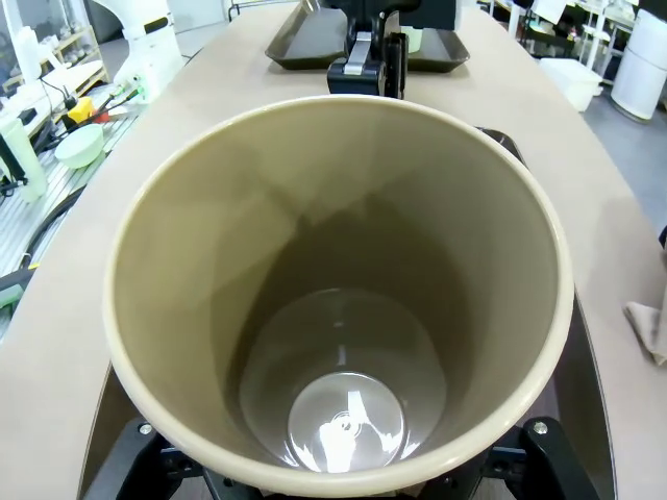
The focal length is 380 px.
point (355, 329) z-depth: 15.8 cm
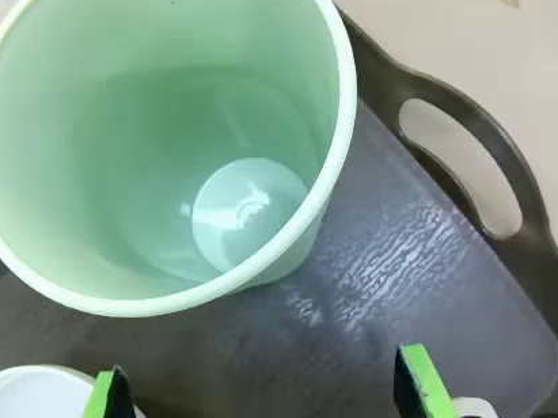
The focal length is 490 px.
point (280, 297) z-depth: 23.7 cm
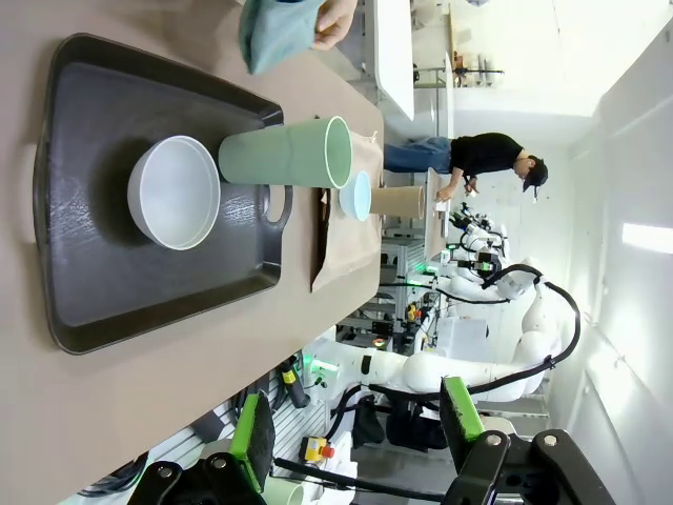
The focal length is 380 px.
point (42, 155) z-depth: 26.4 cm
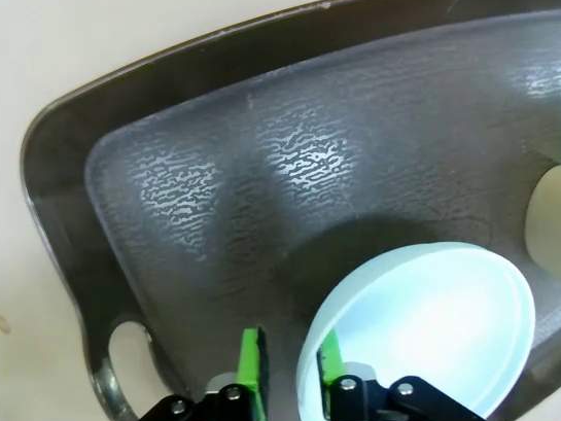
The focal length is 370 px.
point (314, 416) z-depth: 13.5 cm
